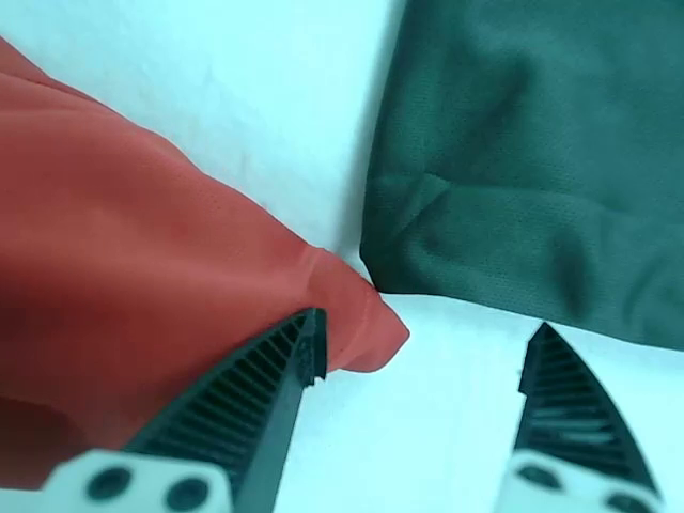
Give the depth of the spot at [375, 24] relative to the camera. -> approximately 16.0 cm
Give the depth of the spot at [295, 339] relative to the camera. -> approximately 12.0 cm
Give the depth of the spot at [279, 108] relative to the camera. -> approximately 16.4 cm
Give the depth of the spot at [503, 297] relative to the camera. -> approximately 14.3 cm
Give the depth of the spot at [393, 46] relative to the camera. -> approximately 16.2 cm
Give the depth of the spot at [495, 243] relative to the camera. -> approximately 14.1 cm
